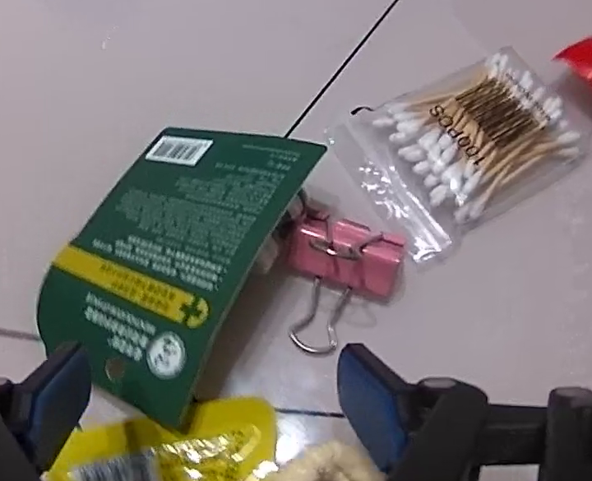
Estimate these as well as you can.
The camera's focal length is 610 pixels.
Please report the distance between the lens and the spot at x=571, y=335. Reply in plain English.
Looks like 22.3 cm.
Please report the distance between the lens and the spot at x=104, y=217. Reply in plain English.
Looks like 23.7 cm.
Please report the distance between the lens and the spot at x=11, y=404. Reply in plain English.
Looks like 9.9 cm.
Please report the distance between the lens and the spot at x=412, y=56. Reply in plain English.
Looks like 28.5 cm.
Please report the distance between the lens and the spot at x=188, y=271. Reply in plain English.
Looks like 20.0 cm.
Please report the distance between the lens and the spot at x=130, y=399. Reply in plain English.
Looks like 18.8 cm.
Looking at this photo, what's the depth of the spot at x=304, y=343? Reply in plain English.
About 22.4 cm from the camera.
